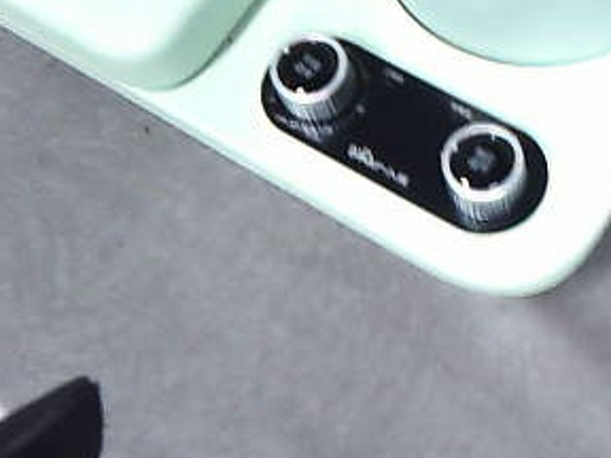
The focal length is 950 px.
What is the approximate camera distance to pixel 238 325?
0.450 m

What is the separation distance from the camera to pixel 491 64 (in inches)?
15.84

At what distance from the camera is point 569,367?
0.408 m

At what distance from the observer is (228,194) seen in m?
0.473

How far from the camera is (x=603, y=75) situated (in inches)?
15.29

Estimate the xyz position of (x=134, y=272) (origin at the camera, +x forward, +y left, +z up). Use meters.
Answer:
(0.470, 0.079, -0.020)

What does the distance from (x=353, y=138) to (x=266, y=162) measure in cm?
3.9

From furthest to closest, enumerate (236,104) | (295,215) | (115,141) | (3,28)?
(3,28)
(115,141)
(295,215)
(236,104)

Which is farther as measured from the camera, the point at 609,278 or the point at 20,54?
the point at 20,54

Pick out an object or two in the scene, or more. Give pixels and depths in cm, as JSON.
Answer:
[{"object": "small steamer", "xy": [518, 7], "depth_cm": 35.4}]

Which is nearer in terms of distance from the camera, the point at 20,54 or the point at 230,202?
the point at 230,202

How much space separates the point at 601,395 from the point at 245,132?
7.50 inches

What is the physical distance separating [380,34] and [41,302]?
0.667ft

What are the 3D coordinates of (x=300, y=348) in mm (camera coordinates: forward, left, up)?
(440, 2, -54)

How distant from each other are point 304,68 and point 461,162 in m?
0.078

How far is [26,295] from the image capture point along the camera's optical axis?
47.9cm

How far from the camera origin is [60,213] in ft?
1.605

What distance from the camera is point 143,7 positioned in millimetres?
410
